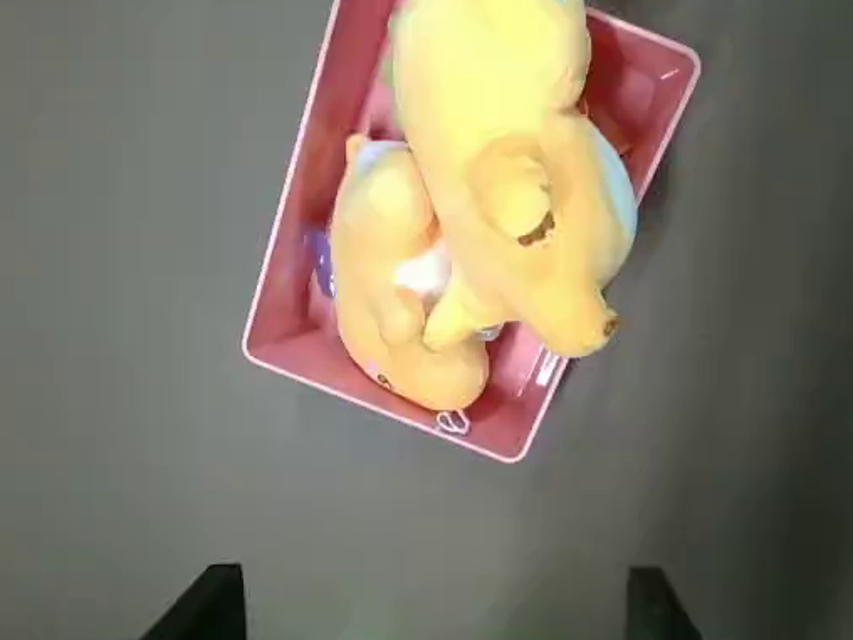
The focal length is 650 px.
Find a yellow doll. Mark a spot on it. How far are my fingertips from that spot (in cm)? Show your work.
Where the fingertips would meet: pixel (440, 577), depth ~ 15.6 cm
Yellow doll: pixel (392, 262), depth ~ 44.8 cm
Forward = object depth - fingertip depth = 44.8 - 15.6 = 29.2 cm
Right of the fingertips ~ -4.8 cm
Down from the fingertips ~ -12.1 cm
Straight-line distance = sqrt(forward**2 + right**2 + down**2) = sqrt(29.2**2 + (-4.8)**2 + (-12.1)**2) = 32.0 cm
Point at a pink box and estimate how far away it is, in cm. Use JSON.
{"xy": [642, 79], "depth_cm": 49.5}
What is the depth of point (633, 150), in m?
0.509
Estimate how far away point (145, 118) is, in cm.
55.7
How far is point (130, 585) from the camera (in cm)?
72.0
